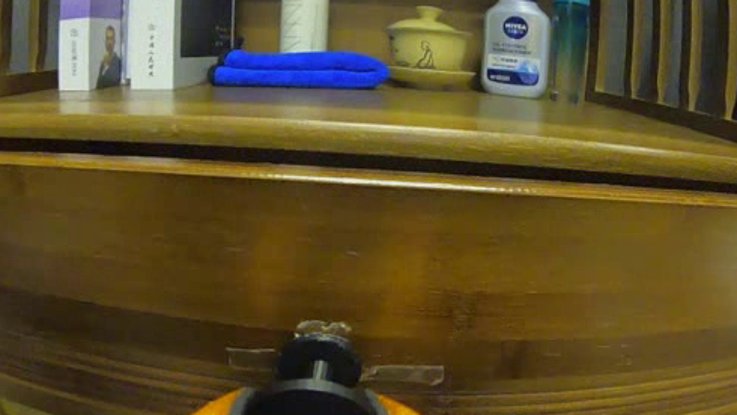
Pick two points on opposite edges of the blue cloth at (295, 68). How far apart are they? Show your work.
Real size: about 13.4 cm
Opposite edges: (215, 68), (387, 70)
Size in pixels = sqrt((387 - 215)^2 + (70 - 68)^2) = 172 px
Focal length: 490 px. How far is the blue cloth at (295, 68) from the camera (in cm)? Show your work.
Depth = focal length * real size / size in pixels = 490 * 13.4 / 172 = 38.2 cm
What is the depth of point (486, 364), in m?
0.15
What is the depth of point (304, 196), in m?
0.14
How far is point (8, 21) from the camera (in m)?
0.30
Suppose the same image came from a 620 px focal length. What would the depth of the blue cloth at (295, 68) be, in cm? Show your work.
Depth = focal length * real size / size in pixels = 620 * 13.4 / 172 = 48.3 cm
